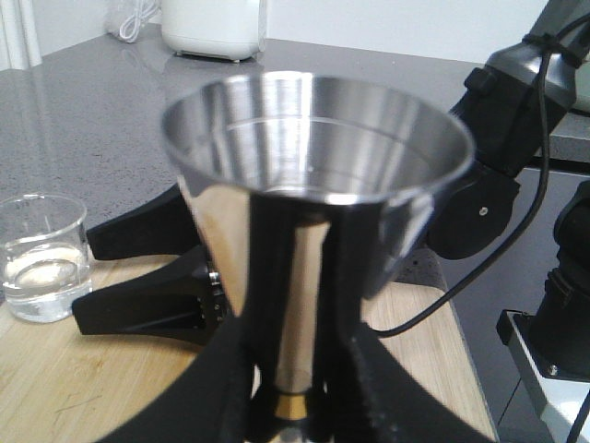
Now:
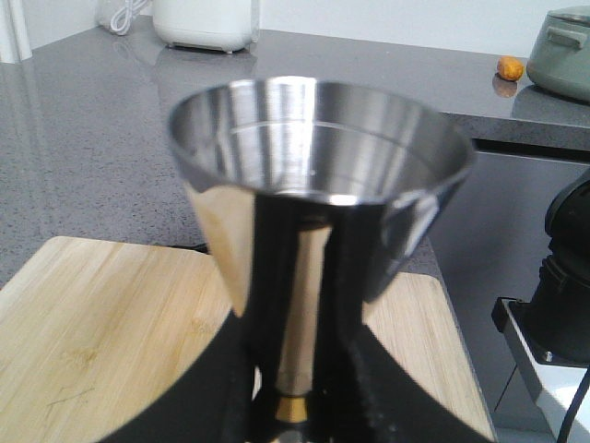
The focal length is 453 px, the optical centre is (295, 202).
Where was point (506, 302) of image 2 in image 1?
[511, 314]
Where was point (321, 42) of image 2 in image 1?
[327, 52]
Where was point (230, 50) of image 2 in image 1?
[237, 59]
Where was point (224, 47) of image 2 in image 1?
[231, 56]
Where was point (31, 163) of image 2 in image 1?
[40, 169]
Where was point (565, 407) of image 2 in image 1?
[570, 422]
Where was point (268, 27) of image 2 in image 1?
[275, 36]
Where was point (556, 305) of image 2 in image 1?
[562, 318]
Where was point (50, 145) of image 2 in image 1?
[59, 151]
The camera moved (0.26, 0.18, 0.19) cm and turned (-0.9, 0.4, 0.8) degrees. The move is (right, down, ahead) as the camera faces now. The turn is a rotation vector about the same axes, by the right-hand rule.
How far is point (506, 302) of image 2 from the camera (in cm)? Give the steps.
Same point in image 1: (511, 314)
Lens distortion: small
Corrected for the turn = (511, 314) rotated by (0.9, -0.4, -0.8) degrees = (508, 303)
Parallax in x = 508 − 506 = 2 px, too small to triangulate
Depth ≈ 48.9 cm
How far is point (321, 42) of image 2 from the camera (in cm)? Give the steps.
Same point in image 1: (327, 52)
Lens distortion: small
Corrected for the turn = (327, 52) rotated by (0.9, -0.4, -0.8) degrees = (322, 44)
Parallax in y = 44 − 42 = 2 px, too small to triangulate
Depth ≈ 117.2 cm
